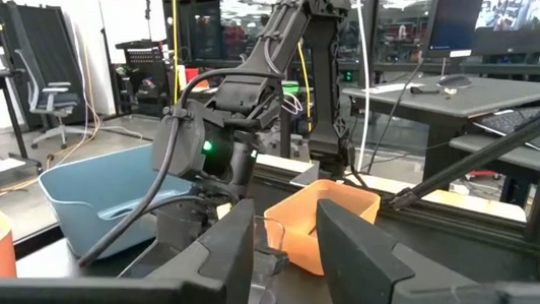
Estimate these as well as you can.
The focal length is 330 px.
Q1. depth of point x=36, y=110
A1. ~339.5 cm

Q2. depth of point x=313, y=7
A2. ~47.0 cm

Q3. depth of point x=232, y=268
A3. ~6.3 cm

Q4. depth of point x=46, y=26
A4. ~357.9 cm

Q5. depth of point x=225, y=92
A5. ~40.5 cm

